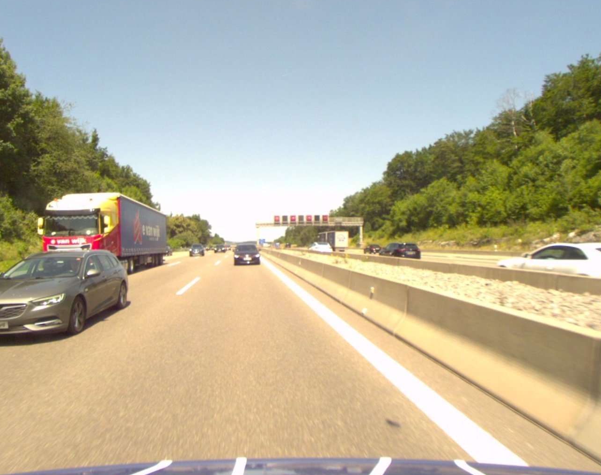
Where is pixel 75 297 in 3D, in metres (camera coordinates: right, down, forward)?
(-3.98, 1.05, 6.91)

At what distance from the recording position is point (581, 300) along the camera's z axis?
22.6 feet

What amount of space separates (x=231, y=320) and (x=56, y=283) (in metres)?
3.74

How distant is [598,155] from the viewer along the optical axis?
4654cm

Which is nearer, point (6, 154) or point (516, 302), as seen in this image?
point (516, 302)

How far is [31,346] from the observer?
260 inches

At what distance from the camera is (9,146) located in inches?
1485

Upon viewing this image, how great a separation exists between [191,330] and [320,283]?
6326 mm

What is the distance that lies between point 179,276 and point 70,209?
6.03 metres

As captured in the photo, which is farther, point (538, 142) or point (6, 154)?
point (538, 142)

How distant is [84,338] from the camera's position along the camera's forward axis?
716 cm

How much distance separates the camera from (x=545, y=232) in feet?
157

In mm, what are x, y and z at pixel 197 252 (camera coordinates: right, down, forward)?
(-13544, 1935, 52256)

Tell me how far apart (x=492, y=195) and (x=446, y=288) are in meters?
58.9

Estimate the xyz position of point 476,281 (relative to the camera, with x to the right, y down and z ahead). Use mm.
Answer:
(3566, 939, 9601)

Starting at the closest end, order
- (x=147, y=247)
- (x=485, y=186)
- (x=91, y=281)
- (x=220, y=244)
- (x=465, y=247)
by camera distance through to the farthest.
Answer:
(x=91, y=281) → (x=147, y=247) → (x=465, y=247) → (x=485, y=186) → (x=220, y=244)

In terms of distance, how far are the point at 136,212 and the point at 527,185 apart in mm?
48287

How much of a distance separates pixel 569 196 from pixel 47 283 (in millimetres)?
51776

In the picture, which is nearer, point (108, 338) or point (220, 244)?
point (108, 338)

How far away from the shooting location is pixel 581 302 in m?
6.87

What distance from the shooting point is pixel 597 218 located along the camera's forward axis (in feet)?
136

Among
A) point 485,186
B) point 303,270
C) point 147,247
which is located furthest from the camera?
point 485,186

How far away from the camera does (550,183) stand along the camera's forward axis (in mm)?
53627
